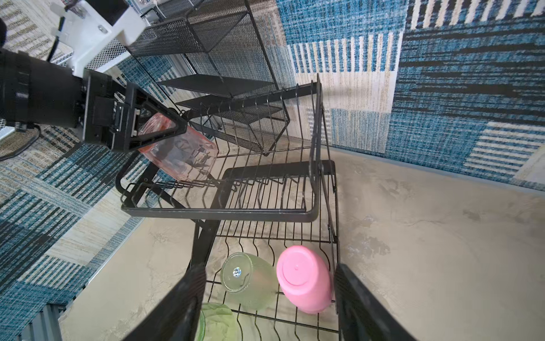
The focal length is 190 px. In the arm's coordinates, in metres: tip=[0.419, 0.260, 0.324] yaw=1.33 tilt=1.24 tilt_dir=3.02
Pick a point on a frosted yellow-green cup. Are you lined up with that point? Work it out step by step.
Frosted yellow-green cup: pixel (247, 280)
Where the gripper would land, going straight down: (328, 332)
Error right in the picture ≈ -0.093 m
Error up in the picture ≈ 0.050 m
Picture right, in the arm's axes = (cos(yaw), sin(yaw)) = (cos(1.33), sin(1.33)) = (0.238, 0.971)
Picture up, in the arm's axes = (-sin(yaw), cos(yaw)) = (-0.971, 0.238)
Move = error right × picture right + error up × picture up = -0.093 × (0.238, 0.971) + 0.050 × (-0.971, 0.238) = (-0.071, -0.078) m
Goal = tip + move = (0.419, 0.260) + (-0.071, -0.078) = (0.348, 0.182) m
Distance to move = √((-0.071)² + (-0.078)²) = 0.105 m
Lined up (within 0.02 m)? 0.105 ≥ 0.02, so no
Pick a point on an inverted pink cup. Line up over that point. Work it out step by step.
Inverted pink cup: pixel (304, 280)
Where the gripper would land, going straight down: (328, 332)
Error right in the picture ≈ -0.011 m
Error up in the picture ≈ 0.042 m
Picture right, in the arm's axes = (cos(yaw), sin(yaw)) = (cos(1.33), sin(1.33)) = (0.238, 0.971)
Picture up, in the arm's axes = (-sin(yaw), cos(yaw)) = (-0.971, 0.238)
Move = error right × picture right + error up × picture up = -0.011 × (0.238, 0.971) + 0.042 × (-0.971, 0.238) = (-0.043, -0.001) m
Goal = tip + move = (0.419, 0.260) + (-0.043, -0.001) = (0.376, 0.259) m
Distance to move = √((-0.043)² + (-0.001)²) = 0.043 m
Already lined up (within 0.02 m)? 0.043 ≥ 0.02, so no
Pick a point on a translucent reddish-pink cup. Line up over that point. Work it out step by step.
Translucent reddish-pink cup: pixel (182, 153)
Where the gripper would land, going straight down: (328, 332)
Error right in the picture ≈ -0.147 m
Error up in the picture ≈ 0.180 m
Picture right, in the arm's axes = (cos(yaw), sin(yaw)) = (cos(1.33), sin(1.33)) = (0.238, 0.971)
Picture up, in the arm's axes = (-sin(yaw), cos(yaw)) = (-0.971, 0.238)
Move = error right × picture right + error up × picture up = -0.147 × (0.238, 0.971) + 0.180 × (-0.971, 0.238) = (-0.210, -0.100) m
Goal = tip + move = (0.419, 0.260) + (-0.210, -0.100) = (0.209, 0.160) m
Distance to move = √((-0.210)² + (-0.100)²) = 0.233 m
Already lined up (within 0.02 m)? 0.233 ≥ 0.02, so no
